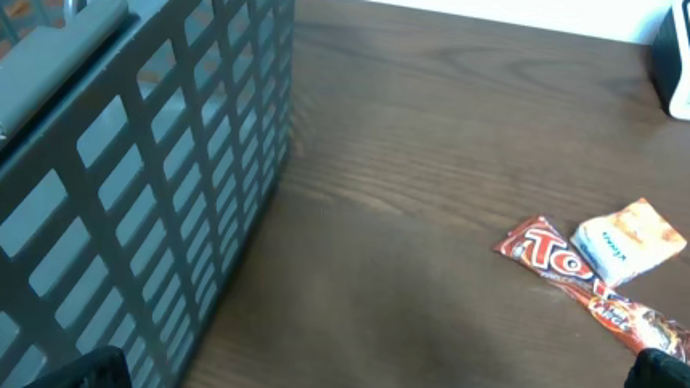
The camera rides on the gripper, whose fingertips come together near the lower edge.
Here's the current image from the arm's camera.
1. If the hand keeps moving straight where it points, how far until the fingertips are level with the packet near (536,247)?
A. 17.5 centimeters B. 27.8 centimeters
B.
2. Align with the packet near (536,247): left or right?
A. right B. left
A.
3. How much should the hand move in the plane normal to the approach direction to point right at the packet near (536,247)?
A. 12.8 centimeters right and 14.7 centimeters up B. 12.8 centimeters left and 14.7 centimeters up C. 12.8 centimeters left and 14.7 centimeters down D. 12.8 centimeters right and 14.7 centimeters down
D.
